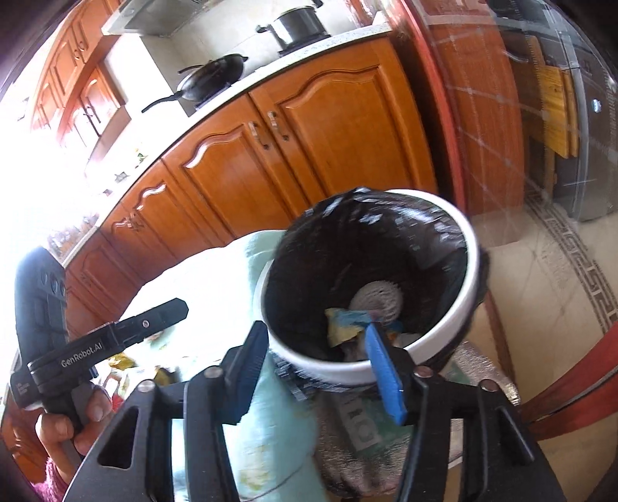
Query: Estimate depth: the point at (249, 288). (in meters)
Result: about 0.293 meters
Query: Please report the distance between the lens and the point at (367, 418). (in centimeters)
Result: about 30.2 centimeters
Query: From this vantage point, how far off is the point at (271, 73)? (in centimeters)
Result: about 50.7 centimeters
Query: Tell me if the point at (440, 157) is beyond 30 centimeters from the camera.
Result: yes
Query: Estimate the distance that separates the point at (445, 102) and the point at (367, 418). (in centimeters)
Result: about 68.6 centimeters
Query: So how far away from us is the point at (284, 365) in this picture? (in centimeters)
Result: about 19.3 centimeters
